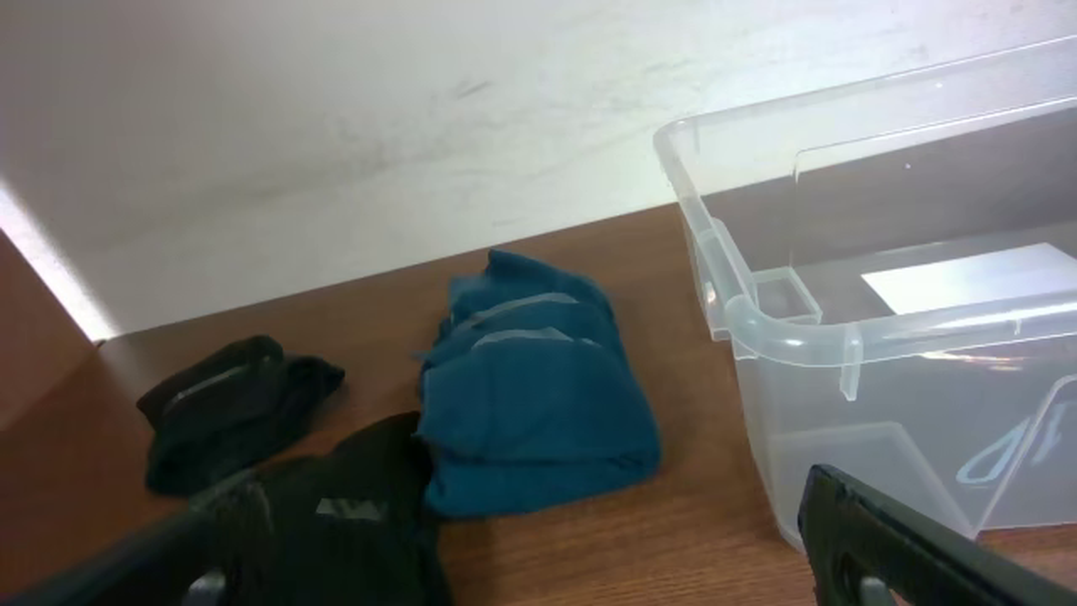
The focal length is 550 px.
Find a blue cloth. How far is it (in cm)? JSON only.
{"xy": [535, 426], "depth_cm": 27.6}
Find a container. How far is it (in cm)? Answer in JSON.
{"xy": [877, 192], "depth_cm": 40.4}
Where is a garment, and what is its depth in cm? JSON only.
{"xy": [229, 409], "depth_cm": 39.1}
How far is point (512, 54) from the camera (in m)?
0.541
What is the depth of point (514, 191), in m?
0.609
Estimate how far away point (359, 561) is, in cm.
23.6
